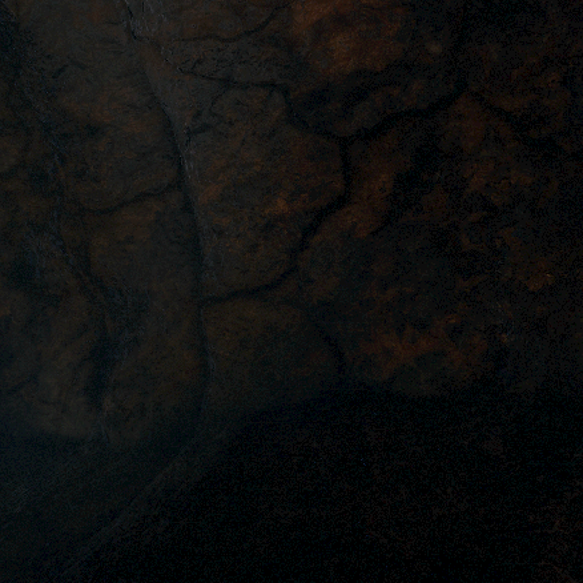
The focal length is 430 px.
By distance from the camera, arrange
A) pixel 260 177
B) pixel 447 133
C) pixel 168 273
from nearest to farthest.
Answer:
1. pixel 447 133
2. pixel 260 177
3. pixel 168 273

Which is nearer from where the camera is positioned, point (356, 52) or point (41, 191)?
point (356, 52)

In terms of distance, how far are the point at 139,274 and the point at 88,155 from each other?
1411mm

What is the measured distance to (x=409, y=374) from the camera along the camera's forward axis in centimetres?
372

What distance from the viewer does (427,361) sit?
12.1ft

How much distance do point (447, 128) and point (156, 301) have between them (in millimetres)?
3404

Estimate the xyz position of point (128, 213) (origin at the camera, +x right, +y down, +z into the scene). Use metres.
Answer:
(-1.74, -0.86, 4.75)

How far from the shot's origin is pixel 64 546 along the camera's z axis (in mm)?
3141

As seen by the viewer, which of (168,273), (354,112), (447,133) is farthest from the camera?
(168,273)

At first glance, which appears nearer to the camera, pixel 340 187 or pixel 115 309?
pixel 340 187

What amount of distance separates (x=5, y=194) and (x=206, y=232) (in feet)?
9.01

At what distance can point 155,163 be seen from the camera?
4639 mm

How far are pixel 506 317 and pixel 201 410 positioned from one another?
2861mm

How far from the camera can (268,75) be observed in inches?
152

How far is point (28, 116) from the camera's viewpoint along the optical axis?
495cm

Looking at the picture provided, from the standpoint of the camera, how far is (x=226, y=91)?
407cm

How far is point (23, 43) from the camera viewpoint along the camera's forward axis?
14.3ft

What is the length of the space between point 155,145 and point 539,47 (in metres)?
3.84

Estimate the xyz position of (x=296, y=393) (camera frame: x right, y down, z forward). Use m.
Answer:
(0.05, 0.87, 3.78)

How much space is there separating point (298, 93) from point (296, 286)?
1.84 m

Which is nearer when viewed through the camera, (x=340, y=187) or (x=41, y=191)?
(x=340, y=187)

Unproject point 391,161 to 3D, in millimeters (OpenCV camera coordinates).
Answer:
(937, -1208, 3797)

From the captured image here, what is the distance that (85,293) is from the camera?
5.17m
